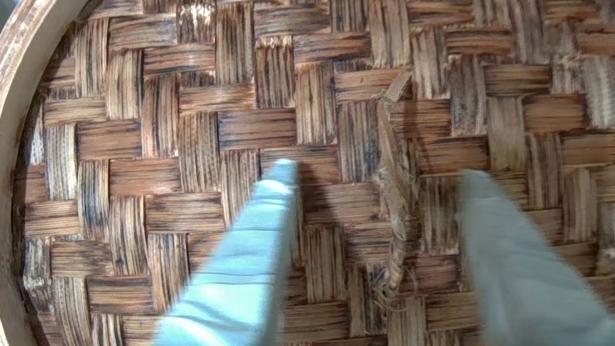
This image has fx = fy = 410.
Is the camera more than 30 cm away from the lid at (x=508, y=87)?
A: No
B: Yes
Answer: A
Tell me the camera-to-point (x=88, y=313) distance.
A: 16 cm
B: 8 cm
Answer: A
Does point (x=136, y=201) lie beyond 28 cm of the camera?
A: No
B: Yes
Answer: A
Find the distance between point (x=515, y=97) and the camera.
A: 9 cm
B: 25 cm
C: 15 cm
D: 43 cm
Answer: C
